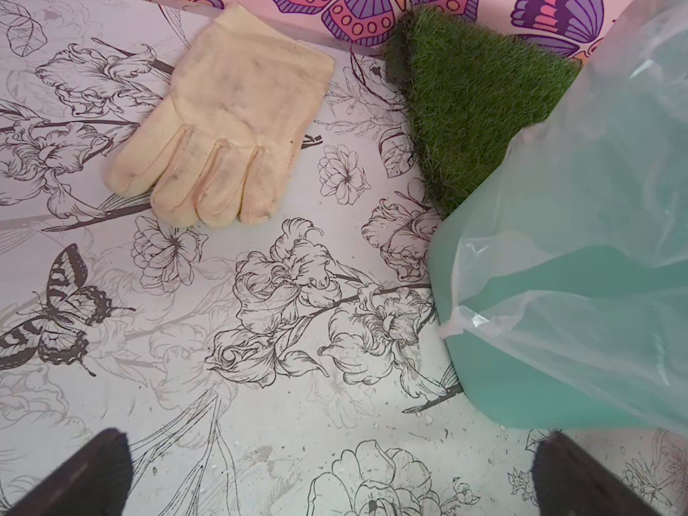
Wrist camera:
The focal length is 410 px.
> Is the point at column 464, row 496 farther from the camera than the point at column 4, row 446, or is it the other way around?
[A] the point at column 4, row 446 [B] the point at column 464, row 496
B
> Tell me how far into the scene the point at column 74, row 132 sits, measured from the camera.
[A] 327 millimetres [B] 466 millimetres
A
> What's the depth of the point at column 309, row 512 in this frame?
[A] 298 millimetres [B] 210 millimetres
A
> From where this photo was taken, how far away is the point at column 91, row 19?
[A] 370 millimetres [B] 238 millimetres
A
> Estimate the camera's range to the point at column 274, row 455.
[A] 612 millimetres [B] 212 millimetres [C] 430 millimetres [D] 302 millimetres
D
